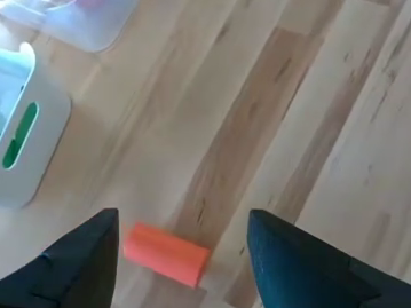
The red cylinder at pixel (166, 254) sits 17.4 centimetres from the gripper's fingertips.
